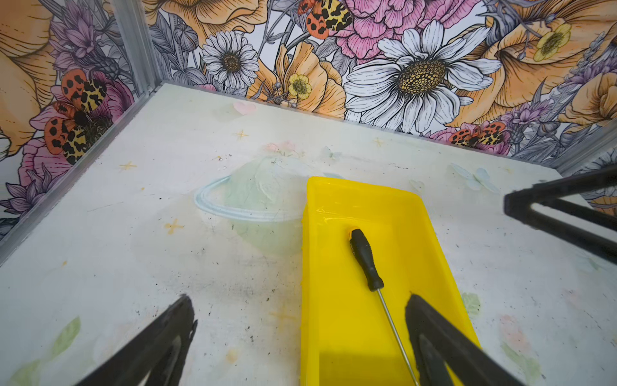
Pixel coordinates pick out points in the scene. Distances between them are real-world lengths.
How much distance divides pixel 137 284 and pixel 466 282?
0.466 meters

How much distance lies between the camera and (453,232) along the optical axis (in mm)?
406

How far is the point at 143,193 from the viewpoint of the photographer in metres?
0.326

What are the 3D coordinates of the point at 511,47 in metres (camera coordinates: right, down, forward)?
(0.447, -0.277, 0.461)

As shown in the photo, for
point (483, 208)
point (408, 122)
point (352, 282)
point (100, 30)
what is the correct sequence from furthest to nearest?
1. point (408, 122)
2. point (483, 208)
3. point (100, 30)
4. point (352, 282)

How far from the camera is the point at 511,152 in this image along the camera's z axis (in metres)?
0.661

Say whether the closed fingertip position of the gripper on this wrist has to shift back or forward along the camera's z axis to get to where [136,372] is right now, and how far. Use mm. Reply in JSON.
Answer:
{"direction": "back", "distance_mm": 32}

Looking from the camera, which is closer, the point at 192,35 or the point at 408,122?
the point at 192,35

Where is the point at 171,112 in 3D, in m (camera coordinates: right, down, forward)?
(-0.269, -0.144, 0.450)

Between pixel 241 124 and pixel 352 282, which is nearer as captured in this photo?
pixel 352 282

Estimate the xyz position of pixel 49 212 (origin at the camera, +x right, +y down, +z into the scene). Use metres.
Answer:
(-0.328, 0.032, 0.281)

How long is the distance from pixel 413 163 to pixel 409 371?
1.276ft

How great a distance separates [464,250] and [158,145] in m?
0.574

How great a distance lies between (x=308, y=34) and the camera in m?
0.465

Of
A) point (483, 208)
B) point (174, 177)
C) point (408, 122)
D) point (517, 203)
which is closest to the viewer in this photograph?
point (517, 203)

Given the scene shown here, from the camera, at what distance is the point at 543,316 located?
0.338 metres

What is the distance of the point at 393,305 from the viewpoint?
29.8 cm

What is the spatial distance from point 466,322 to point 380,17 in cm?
49.8

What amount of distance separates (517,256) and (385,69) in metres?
0.439

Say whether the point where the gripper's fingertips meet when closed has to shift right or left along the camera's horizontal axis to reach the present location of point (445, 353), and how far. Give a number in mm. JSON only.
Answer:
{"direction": "right", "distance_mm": 49}

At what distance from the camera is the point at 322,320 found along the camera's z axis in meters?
0.268

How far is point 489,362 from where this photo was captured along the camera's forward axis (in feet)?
0.202

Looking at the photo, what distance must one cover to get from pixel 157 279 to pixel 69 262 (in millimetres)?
99

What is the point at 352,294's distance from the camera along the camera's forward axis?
295mm

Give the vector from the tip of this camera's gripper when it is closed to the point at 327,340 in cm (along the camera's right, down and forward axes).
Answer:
(3.1, 11.9, 16.2)

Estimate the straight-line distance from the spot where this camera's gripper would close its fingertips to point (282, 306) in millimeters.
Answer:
199
